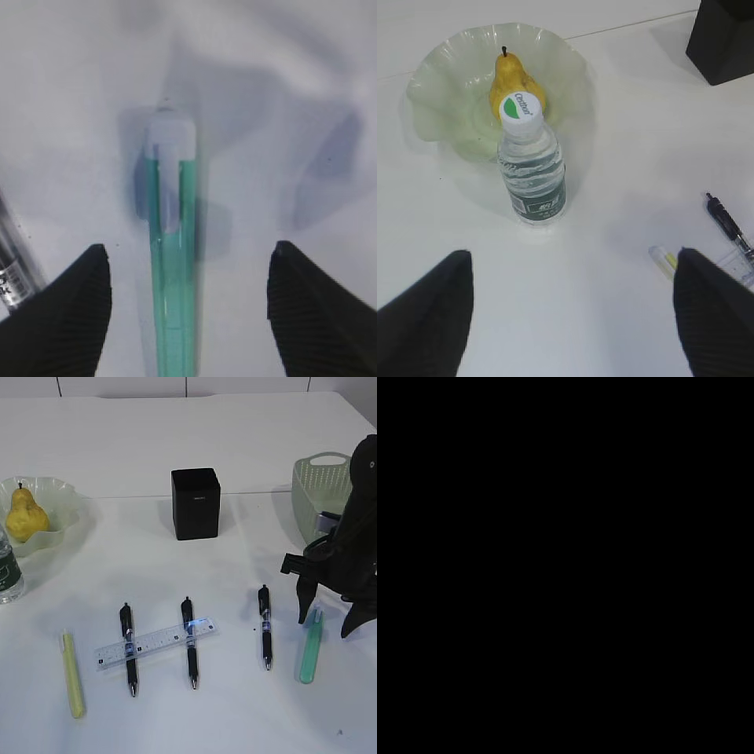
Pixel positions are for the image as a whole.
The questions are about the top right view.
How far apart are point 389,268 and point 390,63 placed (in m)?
0.311

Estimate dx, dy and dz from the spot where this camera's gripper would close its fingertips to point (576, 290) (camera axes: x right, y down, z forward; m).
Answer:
(0.009, 0.075, 0.274)

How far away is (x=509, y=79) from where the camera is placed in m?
0.438

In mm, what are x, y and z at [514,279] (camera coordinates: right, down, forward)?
(-53, 94, 403)

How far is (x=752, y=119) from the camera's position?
1.616ft

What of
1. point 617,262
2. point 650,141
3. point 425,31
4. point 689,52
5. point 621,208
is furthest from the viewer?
point 425,31

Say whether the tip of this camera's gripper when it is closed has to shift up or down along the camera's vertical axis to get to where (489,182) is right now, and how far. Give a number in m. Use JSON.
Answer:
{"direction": "up", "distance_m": 0.036}

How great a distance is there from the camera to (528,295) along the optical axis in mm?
394

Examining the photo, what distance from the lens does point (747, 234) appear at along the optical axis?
0.418 m

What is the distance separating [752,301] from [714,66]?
1.561 ft

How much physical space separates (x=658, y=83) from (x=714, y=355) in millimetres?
480

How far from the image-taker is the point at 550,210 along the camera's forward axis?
390 millimetres

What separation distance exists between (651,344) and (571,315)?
7.9cm

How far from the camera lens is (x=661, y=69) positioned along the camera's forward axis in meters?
0.540

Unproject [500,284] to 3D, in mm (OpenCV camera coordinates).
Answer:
(-66, 99, 401)

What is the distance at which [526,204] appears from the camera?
0.371 metres

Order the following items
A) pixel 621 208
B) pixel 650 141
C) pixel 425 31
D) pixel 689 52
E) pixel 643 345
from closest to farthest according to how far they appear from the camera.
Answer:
pixel 643 345 < pixel 621 208 < pixel 650 141 < pixel 689 52 < pixel 425 31

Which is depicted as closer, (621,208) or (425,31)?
(621,208)

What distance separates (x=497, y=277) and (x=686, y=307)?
0.318 meters

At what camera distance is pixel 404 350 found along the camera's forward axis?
0.075m

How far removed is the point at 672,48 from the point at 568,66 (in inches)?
6.84

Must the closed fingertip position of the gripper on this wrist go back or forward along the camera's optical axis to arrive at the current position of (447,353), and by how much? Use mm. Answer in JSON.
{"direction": "back", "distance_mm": 21}

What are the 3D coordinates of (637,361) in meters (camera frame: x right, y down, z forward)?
(0.066, 0.158, 0.363)

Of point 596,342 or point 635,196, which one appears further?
point 635,196

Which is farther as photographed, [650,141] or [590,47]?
[590,47]

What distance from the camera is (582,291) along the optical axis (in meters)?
0.394

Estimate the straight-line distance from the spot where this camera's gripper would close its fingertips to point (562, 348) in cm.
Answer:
27.7
